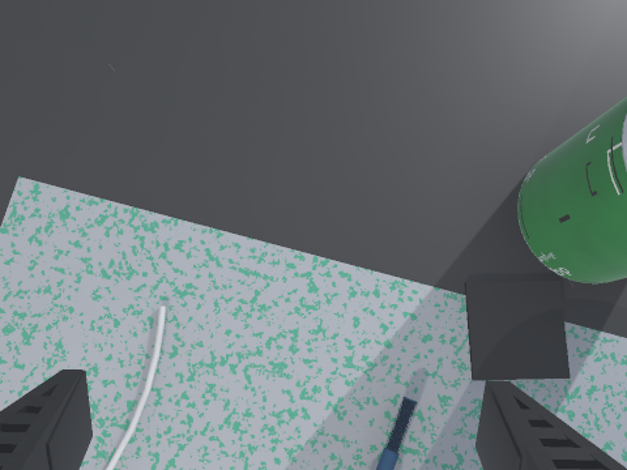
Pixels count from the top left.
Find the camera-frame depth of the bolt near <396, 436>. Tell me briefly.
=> Maybe 0.329 metres.
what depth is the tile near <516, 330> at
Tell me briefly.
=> About 0.352 metres from the camera.
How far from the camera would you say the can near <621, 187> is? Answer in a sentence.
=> The depth is 0.270 metres.
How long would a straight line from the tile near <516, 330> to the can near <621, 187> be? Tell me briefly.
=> Roughly 0.107 metres.
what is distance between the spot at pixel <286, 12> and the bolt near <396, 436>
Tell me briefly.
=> 0.232 metres
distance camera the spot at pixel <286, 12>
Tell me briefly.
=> 0.379 metres.
